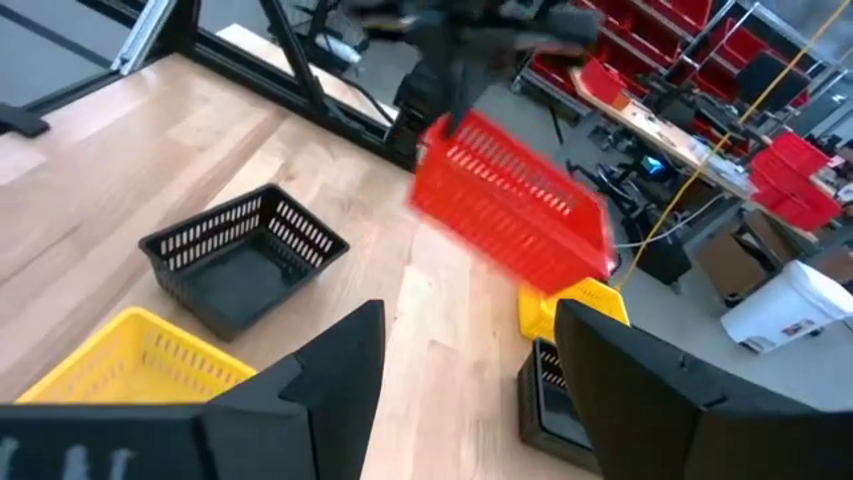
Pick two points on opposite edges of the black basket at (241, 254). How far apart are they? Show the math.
Actual size ~ 14.7 cm
Edge pixels: (176, 297), (299, 205)
Size in the image = sqrt((299 - 176)**2 + (297 - 205)**2) = 154 px
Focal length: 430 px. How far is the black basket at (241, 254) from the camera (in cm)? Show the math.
Distance from the camera = focal length * actual size / size in the image = 430 * 14.7 / 154 = 41.0 cm
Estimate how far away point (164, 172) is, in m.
0.459
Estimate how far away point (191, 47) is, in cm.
61.9
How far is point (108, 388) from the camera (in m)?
0.299
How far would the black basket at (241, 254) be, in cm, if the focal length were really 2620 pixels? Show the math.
Distance from the camera = focal length * actual size / size in the image = 2620 * 14.7 / 154 = 250.1 cm
